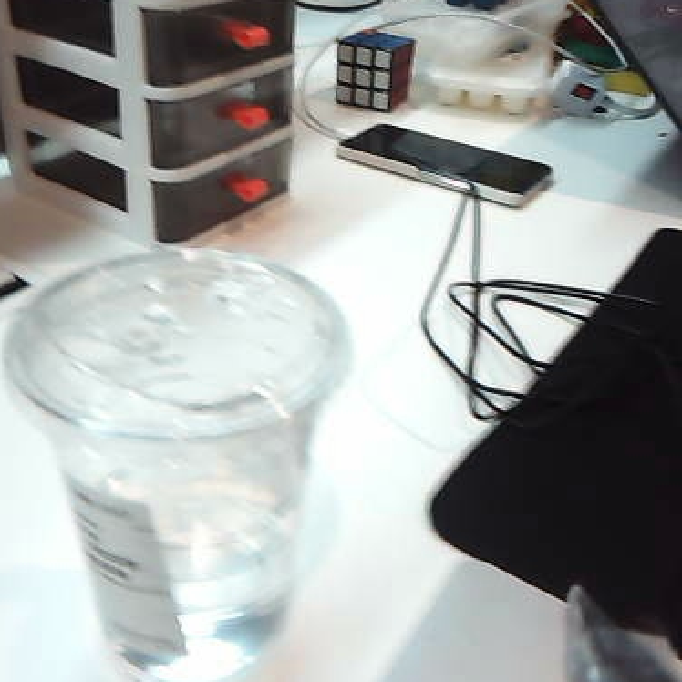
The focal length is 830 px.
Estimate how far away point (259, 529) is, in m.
0.235
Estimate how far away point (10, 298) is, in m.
0.465
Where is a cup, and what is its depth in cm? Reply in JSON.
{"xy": [175, 462], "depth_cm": 20.4}
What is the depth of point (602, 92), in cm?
77.6
